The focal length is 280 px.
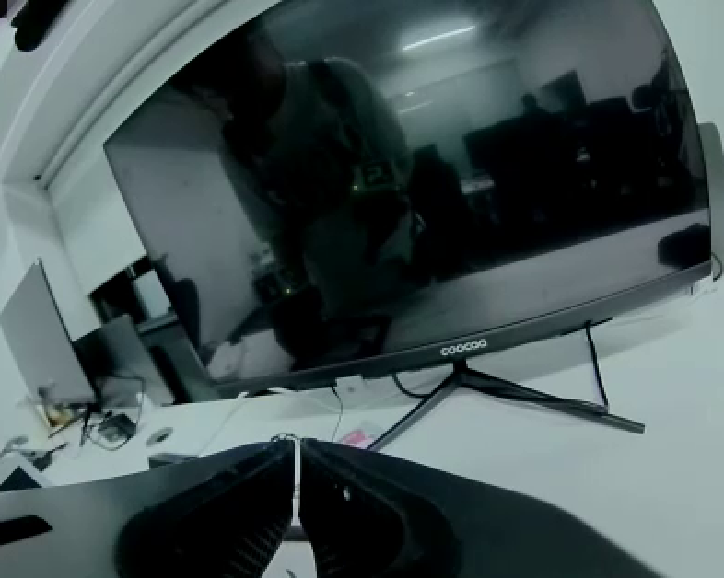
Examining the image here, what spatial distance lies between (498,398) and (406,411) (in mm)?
117

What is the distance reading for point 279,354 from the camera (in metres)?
0.290

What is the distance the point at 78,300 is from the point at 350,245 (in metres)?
1.300

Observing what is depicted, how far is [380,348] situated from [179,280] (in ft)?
0.777

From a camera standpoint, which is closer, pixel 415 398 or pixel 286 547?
pixel 286 547

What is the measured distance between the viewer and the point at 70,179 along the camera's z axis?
2.270ft

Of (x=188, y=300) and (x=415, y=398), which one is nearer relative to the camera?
(x=188, y=300)

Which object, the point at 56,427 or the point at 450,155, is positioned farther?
the point at 56,427

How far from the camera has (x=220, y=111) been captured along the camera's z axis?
0.210 metres

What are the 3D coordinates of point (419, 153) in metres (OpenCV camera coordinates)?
(0.048, -0.106, 0.214)

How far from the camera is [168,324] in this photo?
0.897 m

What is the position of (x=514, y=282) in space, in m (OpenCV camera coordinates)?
(0.134, -0.007, 0.239)

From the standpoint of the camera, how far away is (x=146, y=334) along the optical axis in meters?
0.933

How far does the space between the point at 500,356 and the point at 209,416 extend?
1.729ft

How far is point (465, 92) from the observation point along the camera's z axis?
0.641 ft

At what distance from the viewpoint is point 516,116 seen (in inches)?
7.75

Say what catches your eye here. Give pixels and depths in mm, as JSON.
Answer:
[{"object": "wide dark monitor", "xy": [432, 153], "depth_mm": 213}]

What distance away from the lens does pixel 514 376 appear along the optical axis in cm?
34.7
